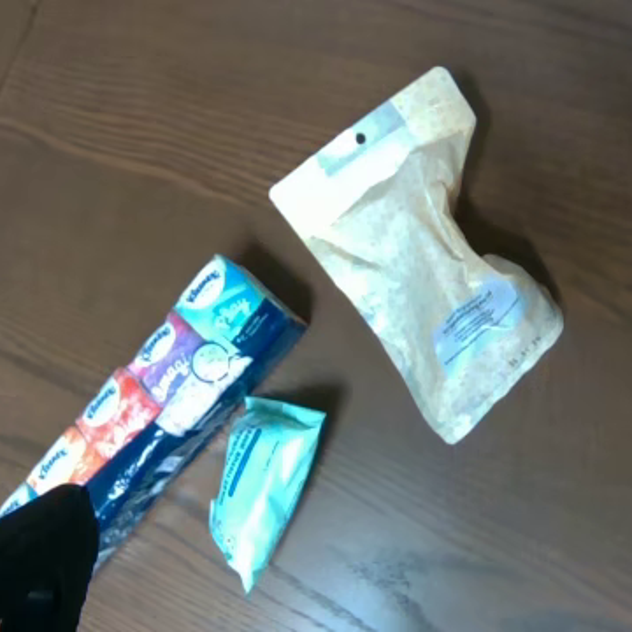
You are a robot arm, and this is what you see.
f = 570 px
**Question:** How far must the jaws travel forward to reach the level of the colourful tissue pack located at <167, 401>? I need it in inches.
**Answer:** Still 9.8 in.

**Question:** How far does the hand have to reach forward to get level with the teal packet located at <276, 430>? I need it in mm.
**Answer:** Roughly 233 mm ahead of the tips.

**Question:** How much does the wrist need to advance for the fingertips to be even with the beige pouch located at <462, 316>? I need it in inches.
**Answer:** It's 10.0 in.

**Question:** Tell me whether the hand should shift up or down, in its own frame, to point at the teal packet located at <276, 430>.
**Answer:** To aim directly at the teal packet located at <276, 430>, the end effector must shift, in its own frame, down.

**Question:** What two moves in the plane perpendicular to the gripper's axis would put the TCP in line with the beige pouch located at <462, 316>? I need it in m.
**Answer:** The alignment correction needed for the beige pouch located at <462, 316> in the gripper's own frame is 0.084 m right and 0.086 m down.

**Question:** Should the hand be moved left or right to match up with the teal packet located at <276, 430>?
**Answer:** Easy: left.

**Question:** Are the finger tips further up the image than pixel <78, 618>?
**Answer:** Yes.

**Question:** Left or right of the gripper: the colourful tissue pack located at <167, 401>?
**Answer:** Confirmed: left.

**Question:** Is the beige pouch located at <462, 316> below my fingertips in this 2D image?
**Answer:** No.

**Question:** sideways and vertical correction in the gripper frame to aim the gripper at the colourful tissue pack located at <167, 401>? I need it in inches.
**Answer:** It's 4.3 in left and 5.9 in down in the gripper's frame.

